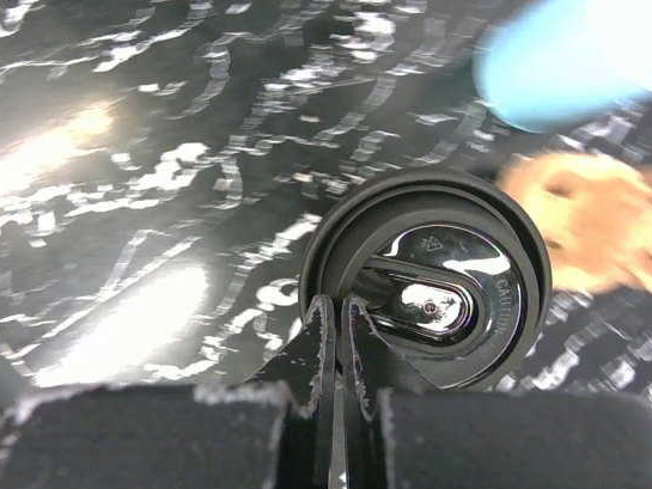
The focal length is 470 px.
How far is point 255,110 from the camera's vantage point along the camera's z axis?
1.242 ft

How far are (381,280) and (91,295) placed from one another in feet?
0.93

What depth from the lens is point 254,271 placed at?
384mm

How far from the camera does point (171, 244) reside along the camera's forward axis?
14.54 inches

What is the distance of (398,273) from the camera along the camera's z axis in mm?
150

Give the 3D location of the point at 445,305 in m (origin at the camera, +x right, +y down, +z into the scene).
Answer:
(0.039, 0.020, 0.153)

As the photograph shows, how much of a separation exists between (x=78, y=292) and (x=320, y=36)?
27.8cm

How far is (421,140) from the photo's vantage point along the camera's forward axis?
0.41m

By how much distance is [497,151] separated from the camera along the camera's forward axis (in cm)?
42.8

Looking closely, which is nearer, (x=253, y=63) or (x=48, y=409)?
(x=48, y=409)

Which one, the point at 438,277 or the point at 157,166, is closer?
the point at 438,277

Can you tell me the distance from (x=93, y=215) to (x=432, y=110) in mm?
291

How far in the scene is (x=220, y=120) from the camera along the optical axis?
14.69 inches

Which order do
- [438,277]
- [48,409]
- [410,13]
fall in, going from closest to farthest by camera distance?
[48,409], [438,277], [410,13]

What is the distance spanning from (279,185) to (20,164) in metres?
0.19

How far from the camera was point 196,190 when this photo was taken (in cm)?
37.1

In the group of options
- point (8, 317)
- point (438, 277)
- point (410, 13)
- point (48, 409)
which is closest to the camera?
point (48, 409)

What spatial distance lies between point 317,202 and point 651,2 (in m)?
0.26

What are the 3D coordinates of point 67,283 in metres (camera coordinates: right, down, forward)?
(-0.193, 0.029, 0.354)

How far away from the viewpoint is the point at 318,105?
1.277 ft

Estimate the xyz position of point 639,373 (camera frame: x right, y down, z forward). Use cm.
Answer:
(32.9, 13.6, 47.5)

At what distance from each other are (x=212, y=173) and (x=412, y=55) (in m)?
0.20

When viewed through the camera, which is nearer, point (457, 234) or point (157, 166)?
point (457, 234)
